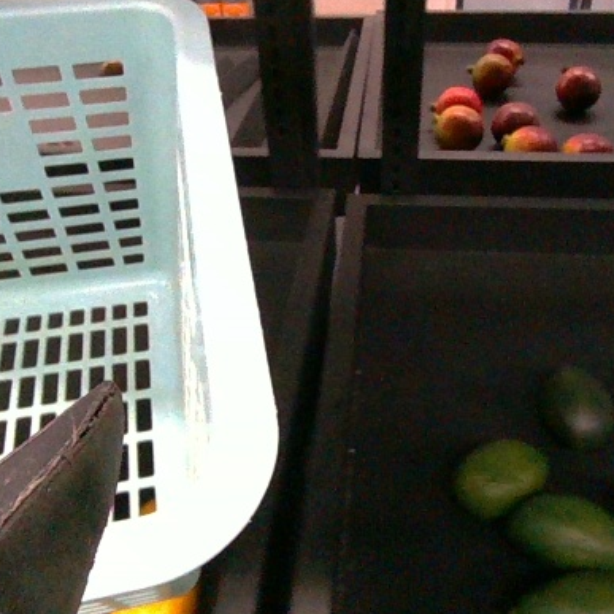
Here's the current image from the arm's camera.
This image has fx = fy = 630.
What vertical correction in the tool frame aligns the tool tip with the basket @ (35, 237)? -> Down: 4.9 in
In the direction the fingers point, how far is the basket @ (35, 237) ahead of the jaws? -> 11.8 in
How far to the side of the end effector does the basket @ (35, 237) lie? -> Left: 8.1 in
